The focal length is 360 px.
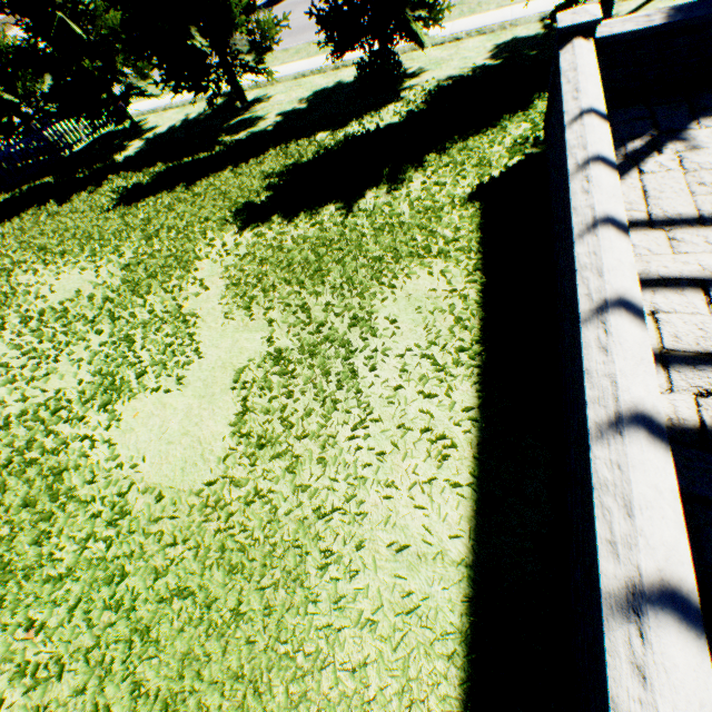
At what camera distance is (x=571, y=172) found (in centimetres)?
312

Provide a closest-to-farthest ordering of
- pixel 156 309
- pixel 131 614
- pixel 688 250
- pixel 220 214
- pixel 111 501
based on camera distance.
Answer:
pixel 131 614
pixel 688 250
pixel 111 501
pixel 156 309
pixel 220 214

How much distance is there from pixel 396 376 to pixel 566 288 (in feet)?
5.59

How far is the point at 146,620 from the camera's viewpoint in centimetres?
281

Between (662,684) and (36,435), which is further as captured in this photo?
(36,435)

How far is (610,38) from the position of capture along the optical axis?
4.27 m

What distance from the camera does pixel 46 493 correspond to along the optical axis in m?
3.86

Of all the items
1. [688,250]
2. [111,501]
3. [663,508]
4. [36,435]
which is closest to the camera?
[663,508]

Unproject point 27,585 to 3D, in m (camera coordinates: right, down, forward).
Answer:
(-3.02, 2.11, 3.27)

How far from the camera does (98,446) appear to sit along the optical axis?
414 cm

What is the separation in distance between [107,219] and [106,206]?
115 centimetres

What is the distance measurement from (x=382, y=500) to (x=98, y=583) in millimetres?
2632

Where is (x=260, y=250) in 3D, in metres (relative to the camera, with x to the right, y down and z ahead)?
(-1.60, -1.76, 5.98)

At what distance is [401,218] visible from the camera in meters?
5.48

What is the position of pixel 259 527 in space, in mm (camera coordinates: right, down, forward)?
(-831, 1484, 3074)

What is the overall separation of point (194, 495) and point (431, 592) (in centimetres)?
233

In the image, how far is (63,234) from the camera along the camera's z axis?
8445mm

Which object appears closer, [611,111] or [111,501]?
[111,501]

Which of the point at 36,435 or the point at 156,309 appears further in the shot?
the point at 156,309

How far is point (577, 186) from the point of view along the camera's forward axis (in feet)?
9.78

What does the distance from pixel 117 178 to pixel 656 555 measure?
13.2 m

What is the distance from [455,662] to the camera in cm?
227

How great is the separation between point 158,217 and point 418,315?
266 inches
